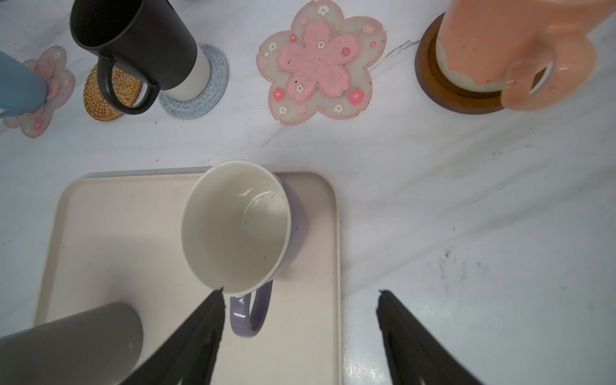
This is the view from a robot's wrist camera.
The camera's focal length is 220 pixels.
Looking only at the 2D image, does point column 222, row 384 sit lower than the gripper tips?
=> Yes
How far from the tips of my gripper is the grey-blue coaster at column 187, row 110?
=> 27.6 cm
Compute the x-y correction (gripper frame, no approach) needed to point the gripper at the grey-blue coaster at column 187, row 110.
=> 14.4 cm left and 3.9 cm up
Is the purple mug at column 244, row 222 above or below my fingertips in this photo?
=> Above
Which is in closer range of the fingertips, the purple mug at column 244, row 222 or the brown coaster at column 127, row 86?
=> The purple mug
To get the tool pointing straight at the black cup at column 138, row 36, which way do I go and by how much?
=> 13.9 cm left and 10.9 cm up
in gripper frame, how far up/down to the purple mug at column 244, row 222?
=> 5.7 cm down
